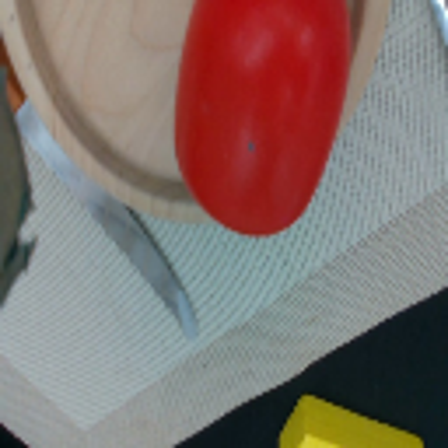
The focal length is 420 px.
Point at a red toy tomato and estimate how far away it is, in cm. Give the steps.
Location: (264, 82)
Endpoints: (176, 117), (337, 117)
Size in pixels = 337 - 176 = 161 px
True size ≈ 5.5 cm
Depth = focal length * true size / size in pixels = 420 * 5.5 / 161 = 14.3 cm
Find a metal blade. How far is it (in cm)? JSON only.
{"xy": [117, 222], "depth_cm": 20.8}
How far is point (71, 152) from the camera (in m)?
0.18
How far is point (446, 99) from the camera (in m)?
0.20
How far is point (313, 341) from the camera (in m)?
0.25
